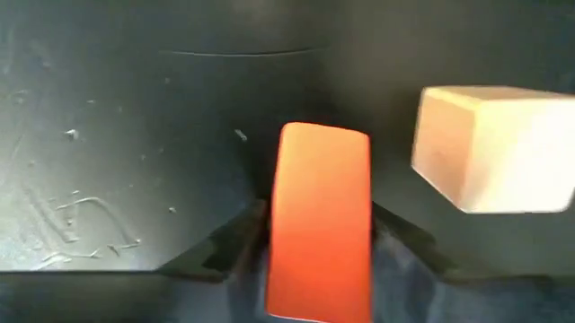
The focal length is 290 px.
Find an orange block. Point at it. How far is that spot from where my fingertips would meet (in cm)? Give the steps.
Where the fingertips would meet: at (316, 215), depth ≈ 11.0 cm
Orange block: at (320, 223), depth ≈ 8.2 cm
Forward = object depth − fingertip depth = 8.2 − 11.0 = -2.8 cm
Right of the fingertips ≈ -0.1 cm
Down from the fingertips ≈ -0.2 cm
Total distance = √(forward² + right² + down²) = √((-2.8)² + (-0.1)² + (-0.2)²) = 2.8 cm
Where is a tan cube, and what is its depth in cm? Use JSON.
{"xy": [494, 147], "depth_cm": 7.0}
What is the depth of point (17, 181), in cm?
10.0
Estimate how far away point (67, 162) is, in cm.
9.8
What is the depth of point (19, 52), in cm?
8.6
